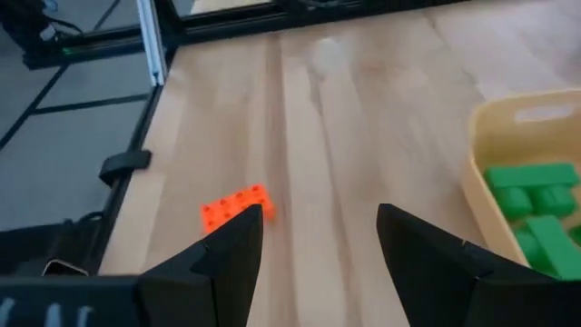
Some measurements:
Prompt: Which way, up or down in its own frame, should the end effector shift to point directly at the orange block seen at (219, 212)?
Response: Down.

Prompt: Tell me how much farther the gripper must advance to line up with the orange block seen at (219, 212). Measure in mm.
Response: About 134 mm.

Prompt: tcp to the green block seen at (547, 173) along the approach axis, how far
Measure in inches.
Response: About 4.5 in.

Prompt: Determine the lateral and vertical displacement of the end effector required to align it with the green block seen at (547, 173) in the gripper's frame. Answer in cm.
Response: Right by 18.9 cm, down by 3.0 cm.

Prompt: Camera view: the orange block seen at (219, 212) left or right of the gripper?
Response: Left.

